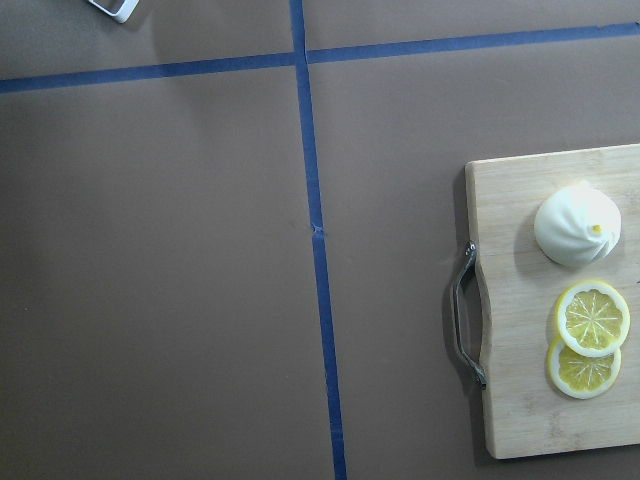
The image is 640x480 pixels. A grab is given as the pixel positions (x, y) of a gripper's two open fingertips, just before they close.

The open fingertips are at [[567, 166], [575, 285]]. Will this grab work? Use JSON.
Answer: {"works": true}

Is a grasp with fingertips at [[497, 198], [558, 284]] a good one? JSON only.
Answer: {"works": false, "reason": "slips"}

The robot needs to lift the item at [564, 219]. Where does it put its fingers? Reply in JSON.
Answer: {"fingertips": [[565, 279], [576, 174]]}

